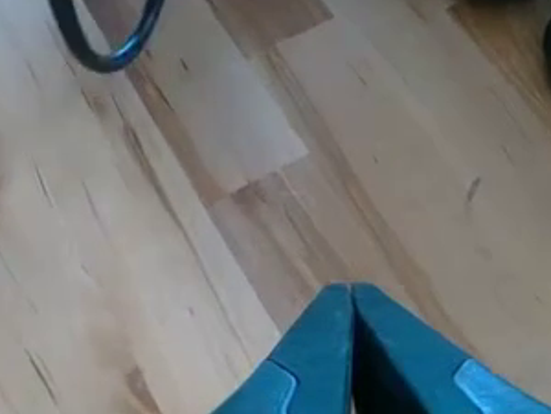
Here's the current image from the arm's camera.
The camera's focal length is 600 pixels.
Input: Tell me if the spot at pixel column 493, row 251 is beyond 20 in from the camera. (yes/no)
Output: No
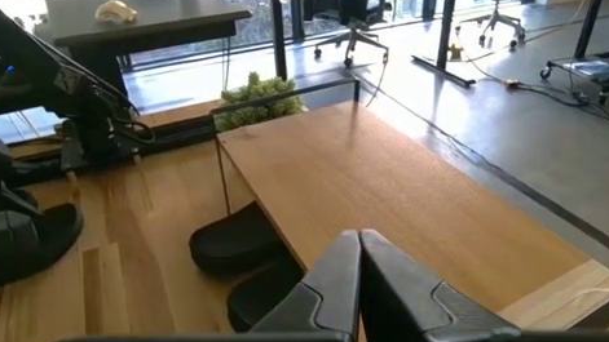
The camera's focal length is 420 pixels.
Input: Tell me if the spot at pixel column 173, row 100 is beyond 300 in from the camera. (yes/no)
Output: No
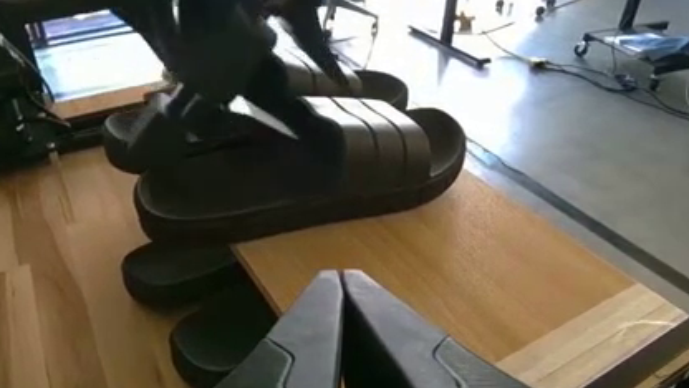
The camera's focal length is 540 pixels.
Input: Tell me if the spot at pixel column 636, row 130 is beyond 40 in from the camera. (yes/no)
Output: Yes
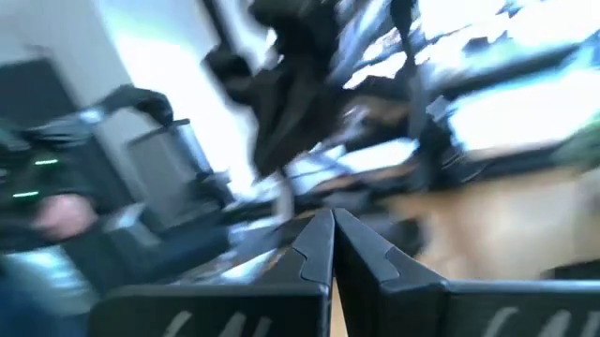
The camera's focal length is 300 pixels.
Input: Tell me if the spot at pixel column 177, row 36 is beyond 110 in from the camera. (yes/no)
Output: No
